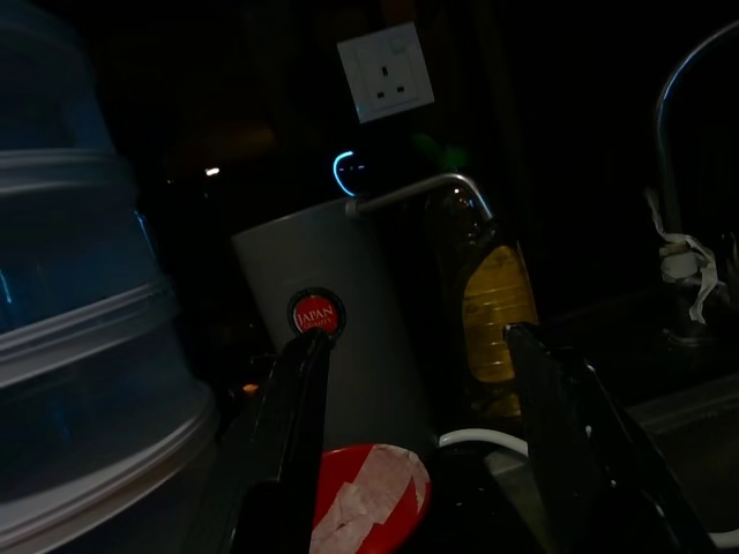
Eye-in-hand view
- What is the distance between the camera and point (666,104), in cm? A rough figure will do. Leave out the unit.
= 43
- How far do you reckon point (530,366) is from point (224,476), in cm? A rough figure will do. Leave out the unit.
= 6
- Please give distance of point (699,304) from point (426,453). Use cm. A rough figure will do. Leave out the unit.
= 29
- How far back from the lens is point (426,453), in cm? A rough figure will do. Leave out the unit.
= 42
